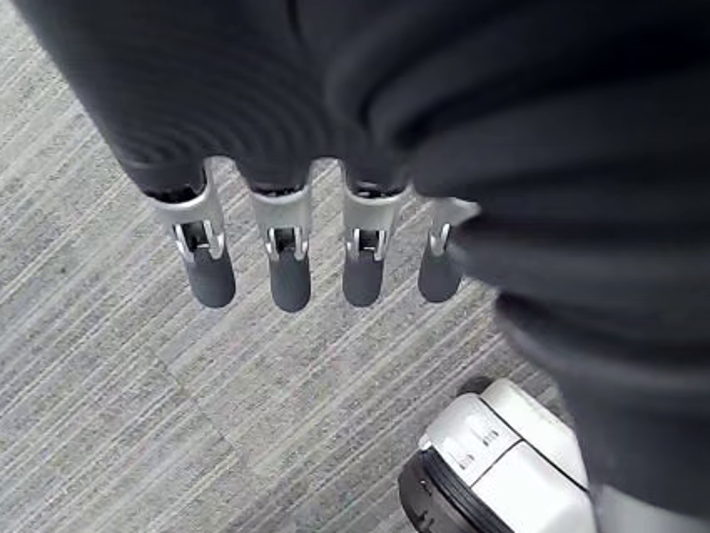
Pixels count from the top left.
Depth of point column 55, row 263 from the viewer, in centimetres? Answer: around 55.3 cm
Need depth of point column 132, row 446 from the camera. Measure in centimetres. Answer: around 53.1 cm
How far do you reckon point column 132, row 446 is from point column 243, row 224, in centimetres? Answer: around 27.0 cm
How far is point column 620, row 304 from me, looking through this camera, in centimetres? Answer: around 6.3 cm
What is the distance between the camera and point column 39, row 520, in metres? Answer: around 0.543 m
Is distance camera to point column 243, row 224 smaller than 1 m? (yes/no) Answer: yes
